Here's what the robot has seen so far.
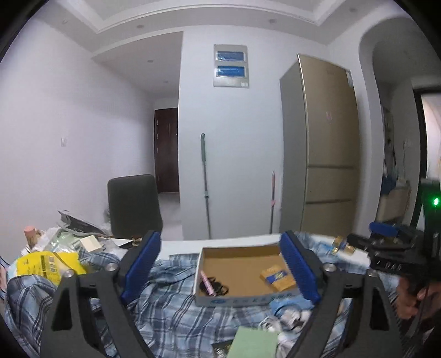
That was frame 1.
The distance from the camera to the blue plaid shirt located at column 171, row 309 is 26.6 cm.
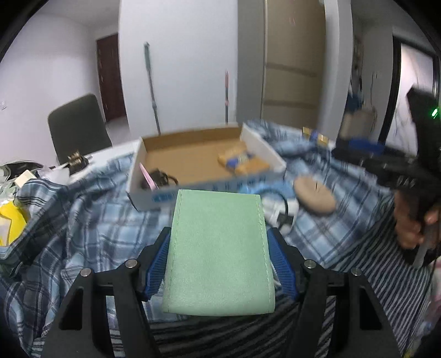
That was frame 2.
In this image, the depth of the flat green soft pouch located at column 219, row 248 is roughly 10.5 cm.
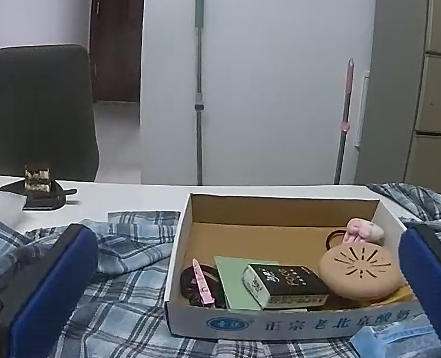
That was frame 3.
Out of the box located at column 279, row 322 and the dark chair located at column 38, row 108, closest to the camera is the box.
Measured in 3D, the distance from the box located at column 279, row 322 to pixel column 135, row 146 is 288.5 cm.
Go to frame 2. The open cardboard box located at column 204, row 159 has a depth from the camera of 33.7 cm.
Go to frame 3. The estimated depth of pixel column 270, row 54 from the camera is 137.5 cm.
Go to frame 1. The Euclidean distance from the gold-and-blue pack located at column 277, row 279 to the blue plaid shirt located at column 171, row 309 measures 24.2 cm.
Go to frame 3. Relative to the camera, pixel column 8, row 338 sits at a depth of 6.6 cm.
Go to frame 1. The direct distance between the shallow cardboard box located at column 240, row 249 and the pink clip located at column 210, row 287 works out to 15.8 cm.
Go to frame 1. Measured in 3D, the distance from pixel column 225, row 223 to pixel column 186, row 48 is 179.3 cm.
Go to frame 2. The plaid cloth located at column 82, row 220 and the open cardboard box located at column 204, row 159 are 25.4 cm apart.
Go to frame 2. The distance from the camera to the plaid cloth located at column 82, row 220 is 19.2 cm.
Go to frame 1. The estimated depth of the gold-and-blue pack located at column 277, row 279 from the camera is 33.3 cm.
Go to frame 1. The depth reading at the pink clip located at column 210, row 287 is 32.0 cm.
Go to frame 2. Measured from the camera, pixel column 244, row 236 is 11.4 cm away.
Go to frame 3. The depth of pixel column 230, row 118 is 148.1 cm.
